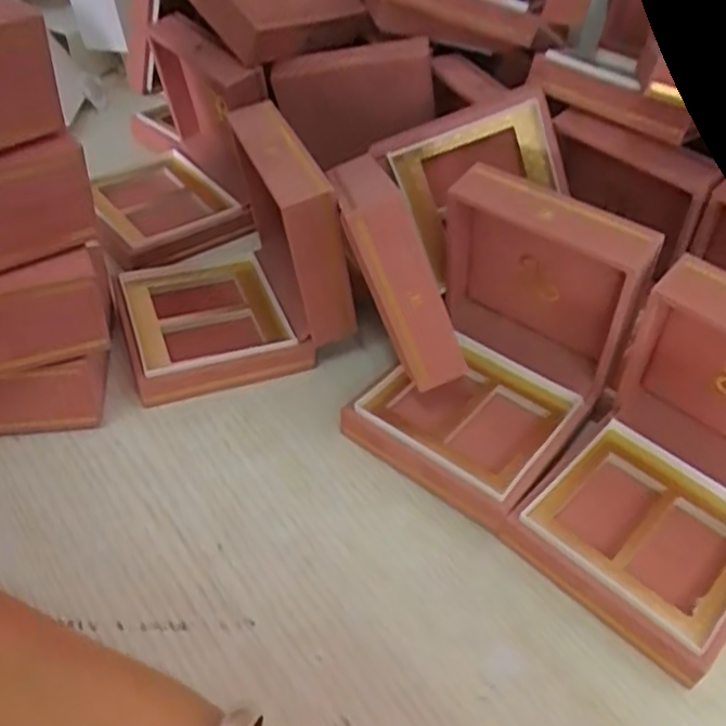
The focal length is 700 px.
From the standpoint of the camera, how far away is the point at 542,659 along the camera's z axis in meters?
0.269

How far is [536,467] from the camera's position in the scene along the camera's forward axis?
30.9 cm

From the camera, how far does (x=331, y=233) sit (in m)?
0.318

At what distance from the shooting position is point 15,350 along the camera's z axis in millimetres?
287

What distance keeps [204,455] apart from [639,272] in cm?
20.6

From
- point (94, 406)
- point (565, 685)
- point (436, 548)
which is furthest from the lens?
point (94, 406)

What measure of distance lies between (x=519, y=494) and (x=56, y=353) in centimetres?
20.3

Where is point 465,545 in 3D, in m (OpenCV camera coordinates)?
(0.043, 0.078, 0.299)

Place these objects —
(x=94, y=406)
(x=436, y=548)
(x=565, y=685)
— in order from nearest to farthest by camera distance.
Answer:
(x=565, y=685) → (x=436, y=548) → (x=94, y=406)

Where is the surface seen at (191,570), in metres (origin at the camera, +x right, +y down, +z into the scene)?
(-0.069, 0.083, 0.283)

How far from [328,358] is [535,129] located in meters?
0.154

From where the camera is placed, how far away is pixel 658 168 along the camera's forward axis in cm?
34.4

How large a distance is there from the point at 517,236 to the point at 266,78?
0.548ft

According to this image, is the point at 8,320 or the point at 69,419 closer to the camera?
the point at 8,320

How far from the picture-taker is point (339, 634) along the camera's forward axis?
0.271m

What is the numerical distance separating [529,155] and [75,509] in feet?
0.887

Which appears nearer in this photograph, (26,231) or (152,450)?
(26,231)

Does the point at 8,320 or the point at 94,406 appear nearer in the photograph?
the point at 8,320

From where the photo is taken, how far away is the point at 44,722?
178mm

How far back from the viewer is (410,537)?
295 millimetres

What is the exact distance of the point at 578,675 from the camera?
0.267 metres

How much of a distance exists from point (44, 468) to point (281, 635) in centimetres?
13.3

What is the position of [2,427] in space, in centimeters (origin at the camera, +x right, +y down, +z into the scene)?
(-16.4, 2.9, 32.0)
